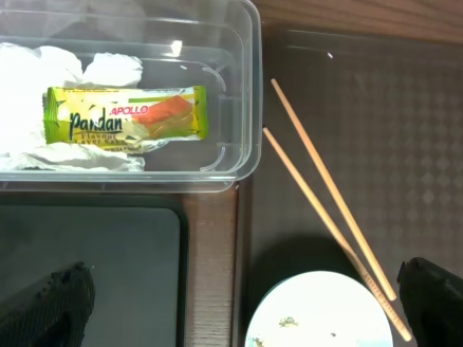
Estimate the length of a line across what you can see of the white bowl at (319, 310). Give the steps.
Real span ~ 10.3 cm
Opposite edges: (257, 308), (382, 308)
Span in pixels = 382 - 257 = 125 px
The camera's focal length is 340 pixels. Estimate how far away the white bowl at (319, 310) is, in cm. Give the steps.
Distance from the camera = focal length * real span / span in pixels = 340 * 10.3 / 125 = 28.0 cm
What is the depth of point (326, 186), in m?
0.334
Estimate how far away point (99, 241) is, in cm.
30.2
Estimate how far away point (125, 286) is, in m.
0.298
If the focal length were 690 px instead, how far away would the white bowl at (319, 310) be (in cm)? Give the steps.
Distance from the camera = focal length * real span / span in pixels = 690 * 10.3 / 125 = 56.9 cm
